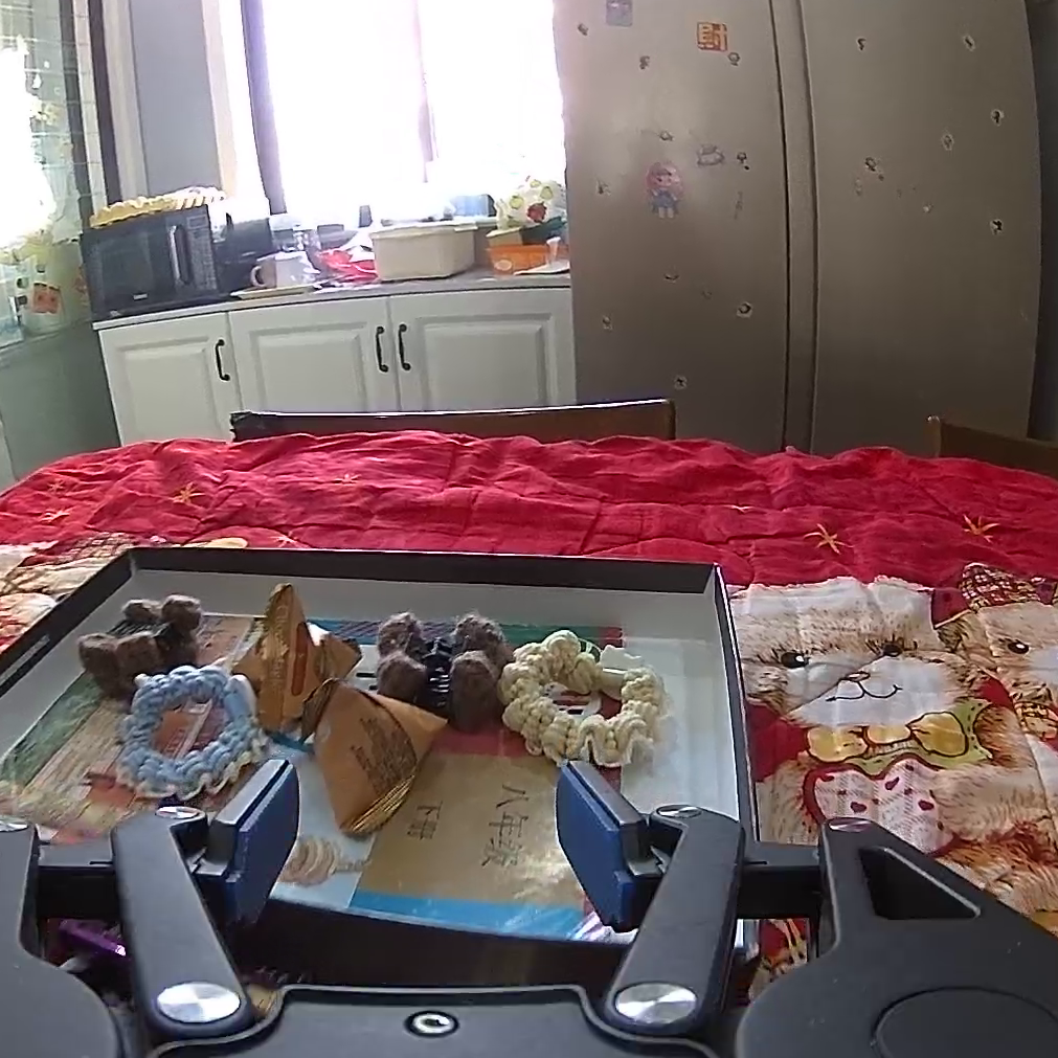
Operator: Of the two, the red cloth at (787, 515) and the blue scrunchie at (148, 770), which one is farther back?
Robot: Of the red cloth at (787, 515) and the blue scrunchie at (148, 770), the camera is farther from the red cloth.
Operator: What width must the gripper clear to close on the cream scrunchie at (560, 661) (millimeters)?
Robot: The real-world width of the cream scrunchie at (560, 661) is close to 64 mm.
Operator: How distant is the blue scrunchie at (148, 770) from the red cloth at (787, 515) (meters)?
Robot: The red cloth at (787, 515) and the blue scrunchie at (148, 770) are 0.400 m apart.
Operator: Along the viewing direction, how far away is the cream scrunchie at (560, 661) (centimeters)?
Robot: The camera is separated from the cream scrunchie at (560, 661) by 31.0 cm.
